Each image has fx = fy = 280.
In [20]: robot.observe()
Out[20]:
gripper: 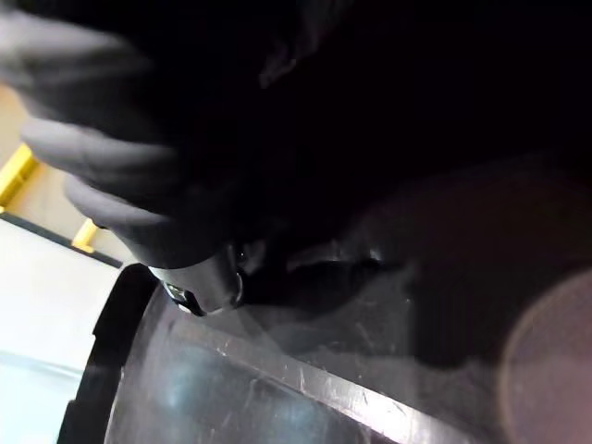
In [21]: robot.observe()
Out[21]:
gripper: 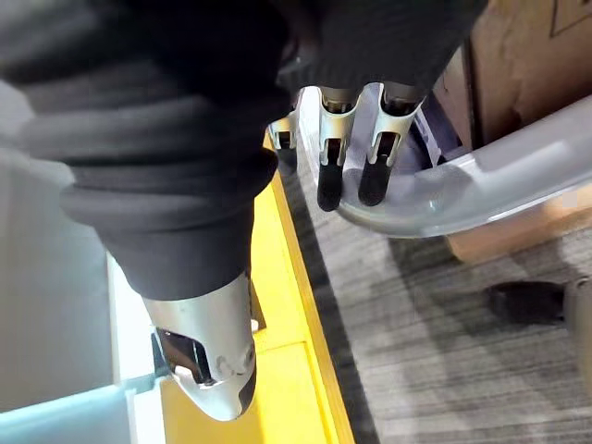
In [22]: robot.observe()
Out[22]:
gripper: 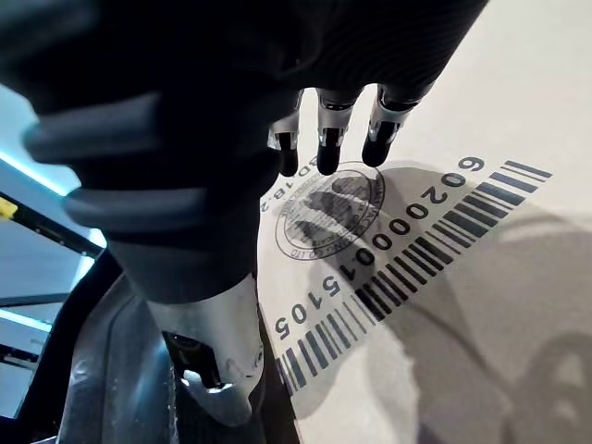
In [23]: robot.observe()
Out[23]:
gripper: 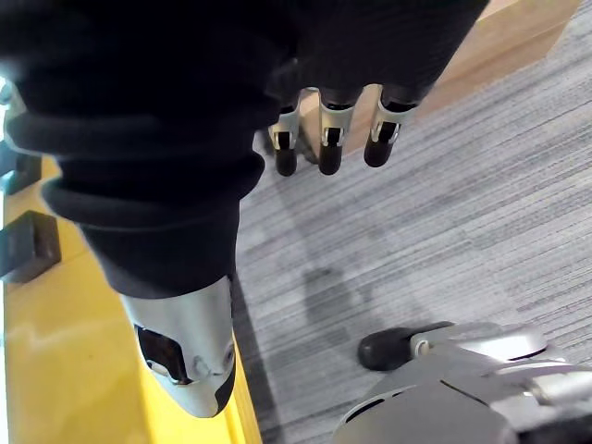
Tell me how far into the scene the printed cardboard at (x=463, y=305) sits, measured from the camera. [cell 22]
roughly 0.097 metres
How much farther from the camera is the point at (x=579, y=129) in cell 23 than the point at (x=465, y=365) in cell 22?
0.444 metres
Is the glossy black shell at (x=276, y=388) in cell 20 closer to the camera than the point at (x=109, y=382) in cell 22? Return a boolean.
true
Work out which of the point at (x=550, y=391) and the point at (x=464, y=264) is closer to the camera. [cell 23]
the point at (x=550, y=391)
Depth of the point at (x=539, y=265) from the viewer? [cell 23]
roughly 0.504 metres
